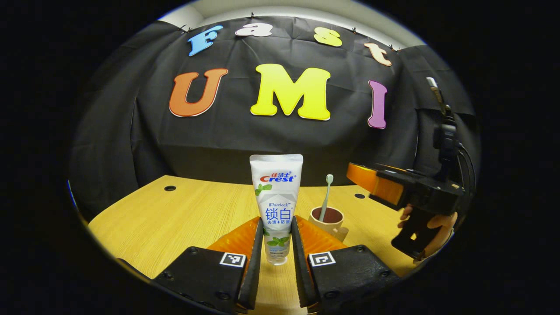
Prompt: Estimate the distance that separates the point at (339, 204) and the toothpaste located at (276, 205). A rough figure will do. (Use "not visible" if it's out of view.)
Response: approx. 44 cm

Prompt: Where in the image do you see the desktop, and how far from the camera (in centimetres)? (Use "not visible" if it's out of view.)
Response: (175, 218), 27 cm

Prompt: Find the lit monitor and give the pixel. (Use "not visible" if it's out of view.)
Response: not visible

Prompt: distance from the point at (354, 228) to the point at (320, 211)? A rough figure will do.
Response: approx. 17 cm

